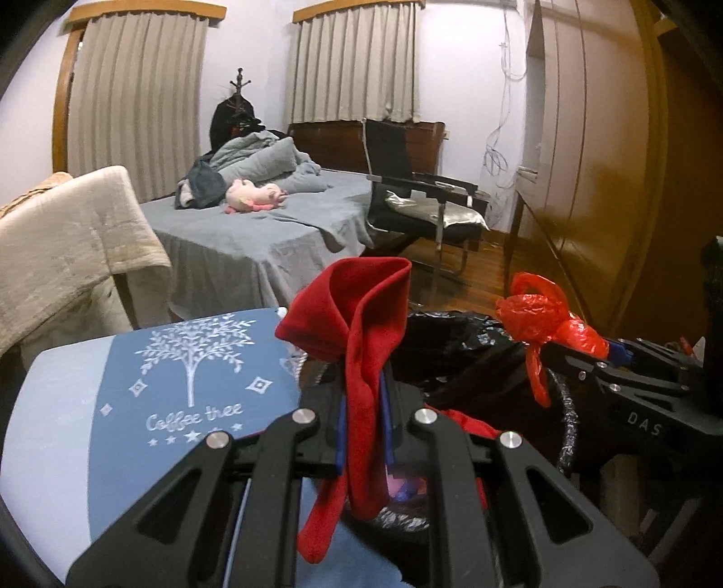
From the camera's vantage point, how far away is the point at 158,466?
0.193 metres

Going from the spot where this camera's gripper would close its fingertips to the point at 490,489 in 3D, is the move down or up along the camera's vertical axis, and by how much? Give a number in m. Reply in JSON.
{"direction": "down", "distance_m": 0.018}

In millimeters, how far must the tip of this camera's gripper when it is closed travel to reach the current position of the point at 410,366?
329

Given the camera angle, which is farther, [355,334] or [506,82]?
[506,82]

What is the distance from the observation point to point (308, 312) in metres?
0.103

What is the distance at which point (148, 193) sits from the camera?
6.191 ft

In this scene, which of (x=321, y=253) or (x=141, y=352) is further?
(x=321, y=253)

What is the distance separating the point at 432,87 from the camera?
1978 millimetres

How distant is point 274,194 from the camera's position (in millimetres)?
1166

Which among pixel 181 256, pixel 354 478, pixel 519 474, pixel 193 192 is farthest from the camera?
pixel 193 192

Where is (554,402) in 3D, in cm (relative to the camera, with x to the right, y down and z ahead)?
(24.3, 13.4, 27.4)

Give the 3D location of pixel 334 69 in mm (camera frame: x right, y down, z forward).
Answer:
(-307, -2359, 2167)

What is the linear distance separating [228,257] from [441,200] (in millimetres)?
854

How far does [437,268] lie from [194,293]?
3.654 feet

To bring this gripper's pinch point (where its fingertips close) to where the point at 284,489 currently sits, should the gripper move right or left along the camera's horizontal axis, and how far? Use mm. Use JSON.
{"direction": "left", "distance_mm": 18}

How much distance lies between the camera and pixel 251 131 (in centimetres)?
148.2

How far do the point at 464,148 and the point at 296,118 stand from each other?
6.122 feet

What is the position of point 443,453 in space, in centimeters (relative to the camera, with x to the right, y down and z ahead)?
(2.0, 4.0, 6.1)

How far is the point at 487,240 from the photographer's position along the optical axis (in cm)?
242.0

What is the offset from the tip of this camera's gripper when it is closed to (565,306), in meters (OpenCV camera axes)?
(0.138, -0.028, 0.023)

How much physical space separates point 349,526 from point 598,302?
0.453 m

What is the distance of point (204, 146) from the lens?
2.304 m

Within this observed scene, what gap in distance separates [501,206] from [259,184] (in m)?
2.010

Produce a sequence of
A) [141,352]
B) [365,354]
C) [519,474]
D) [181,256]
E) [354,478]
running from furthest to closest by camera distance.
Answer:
[181,256] > [141,352] > [365,354] > [354,478] > [519,474]

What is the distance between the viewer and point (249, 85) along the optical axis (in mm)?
2323

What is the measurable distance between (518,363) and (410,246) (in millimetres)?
1894
